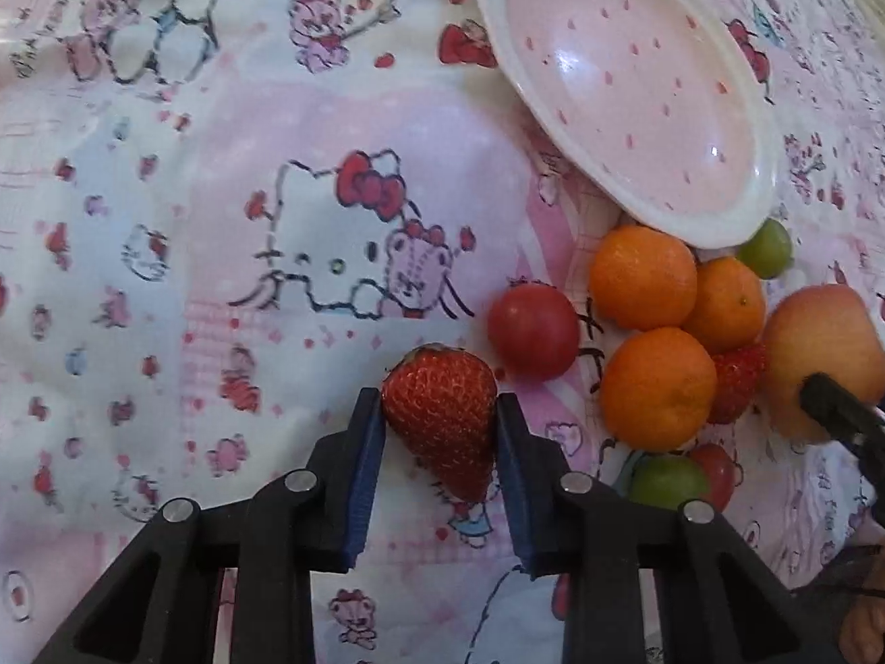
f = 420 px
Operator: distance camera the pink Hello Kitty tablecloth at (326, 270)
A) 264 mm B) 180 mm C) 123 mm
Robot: C
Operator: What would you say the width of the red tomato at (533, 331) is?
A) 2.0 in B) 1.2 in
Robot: B
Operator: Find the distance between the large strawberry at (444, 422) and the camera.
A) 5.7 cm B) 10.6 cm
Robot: B
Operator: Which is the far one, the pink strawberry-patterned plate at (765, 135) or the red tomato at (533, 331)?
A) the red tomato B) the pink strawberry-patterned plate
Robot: B
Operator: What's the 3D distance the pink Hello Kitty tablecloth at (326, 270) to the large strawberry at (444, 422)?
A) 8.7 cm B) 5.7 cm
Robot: B
